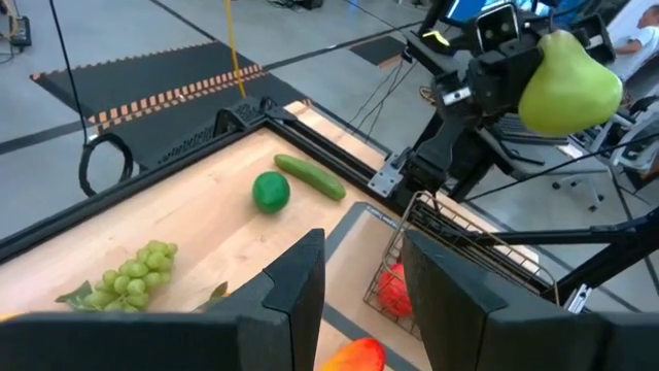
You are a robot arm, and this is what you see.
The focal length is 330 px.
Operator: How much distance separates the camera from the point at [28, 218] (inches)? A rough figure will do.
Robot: 50 inches
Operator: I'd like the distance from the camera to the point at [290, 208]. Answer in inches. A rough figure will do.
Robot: 25 inches
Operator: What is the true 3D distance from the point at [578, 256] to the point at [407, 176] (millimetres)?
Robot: 2503 millimetres
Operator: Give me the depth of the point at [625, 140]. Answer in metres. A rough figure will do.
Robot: 2.82 metres
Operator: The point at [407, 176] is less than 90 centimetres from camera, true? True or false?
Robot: true
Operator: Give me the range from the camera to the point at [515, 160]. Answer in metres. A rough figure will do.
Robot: 1.02 metres
